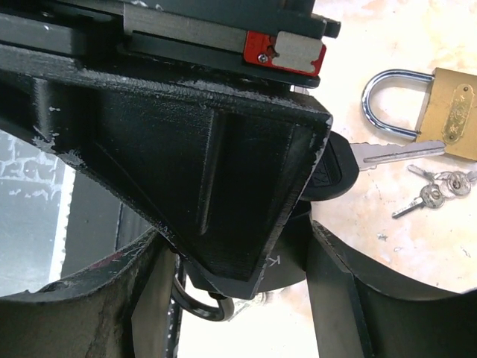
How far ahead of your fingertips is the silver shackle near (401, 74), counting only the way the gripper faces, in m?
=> Approx. 0.160 m
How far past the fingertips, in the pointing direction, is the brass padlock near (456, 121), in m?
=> Approx. 0.116 m
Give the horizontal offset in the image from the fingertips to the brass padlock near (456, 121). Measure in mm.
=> 163 mm to the right
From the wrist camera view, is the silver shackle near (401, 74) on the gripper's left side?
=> No
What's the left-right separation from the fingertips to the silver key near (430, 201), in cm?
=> 14.8 cm to the right
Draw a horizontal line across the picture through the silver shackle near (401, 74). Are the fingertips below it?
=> Yes
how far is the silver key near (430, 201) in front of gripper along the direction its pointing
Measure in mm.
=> Approx. 75 mm
